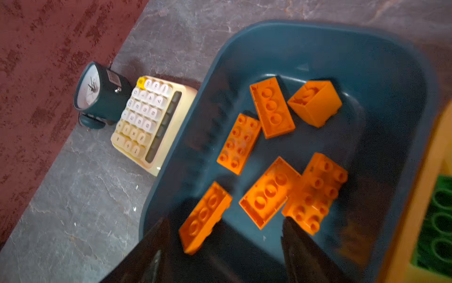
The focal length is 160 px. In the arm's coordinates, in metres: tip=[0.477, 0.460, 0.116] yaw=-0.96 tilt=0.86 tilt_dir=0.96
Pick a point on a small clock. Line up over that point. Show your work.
Small clock: at (97, 95)
Going straight down, the gripper lands at: (251, 215)
Error right in the image ~ -0.216 m
Error up in the image ~ 0.151 m
Image right, in the arm's axes = (cos(yaw), sin(yaw)) = (cos(-0.96), sin(-0.96)) = (0.574, -0.819)
Image up, in the arm's axes = (-sin(yaw), cos(yaw)) = (0.819, 0.574)
Move = error right * image right + error up * image up = -0.216 * (0.574, -0.819) + 0.151 * (0.819, 0.574) = (0.000, 0.264) m
Goal = tip + move = (0.477, 0.460) + (0.000, 0.264) = (0.477, 0.724) m
Distance to move = sqrt(0.000**2 + 0.264**2) = 0.264 m
Lined up before moving (within 0.02 m)? 0.264 >= 0.02, so no
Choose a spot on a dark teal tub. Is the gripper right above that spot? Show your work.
Dark teal tub: at (396, 73)
Going straight down, the gripper lands at: (251, 215)
Error right in the image ~ 0.120 m
Error up in the image ~ 0.097 m
Image right, in the arm's axes = (cos(yaw), sin(yaw)) = (cos(-0.96), sin(-0.96)) = (0.574, -0.819)
Image up, in the arm's axes = (-sin(yaw), cos(yaw)) = (0.819, 0.574)
Move = error right * image right + error up * image up = 0.120 * (0.574, -0.819) + 0.097 * (0.819, 0.574) = (0.148, -0.043) m
Goal = tip + move = (0.477, 0.460) + (0.148, -0.043) = (0.625, 0.417) m
Distance to move = sqrt(0.148**2 + (-0.043)**2) = 0.154 m
Lined up (within 0.02 m)? 0.154 >= 0.02, so no
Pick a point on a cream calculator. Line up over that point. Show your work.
Cream calculator: at (149, 122)
Going straight down, the gripper lands at: (251, 215)
Error right in the image ~ -0.140 m
Error up in the image ~ 0.112 m
Image right, in the arm's axes = (cos(yaw), sin(yaw)) = (cos(-0.96), sin(-0.96)) = (0.574, -0.819)
Image up, in the arm's axes = (-sin(yaw), cos(yaw)) = (0.819, 0.574)
Move = error right * image right + error up * image up = -0.140 * (0.574, -0.819) + 0.112 * (0.819, 0.574) = (0.011, 0.179) m
Goal = tip + move = (0.477, 0.460) + (0.011, 0.179) = (0.488, 0.639) m
Distance to move = sqrt(0.011**2 + 0.179**2) = 0.179 m
Lined up before moving (within 0.02 m)? 0.179 >= 0.02, so no
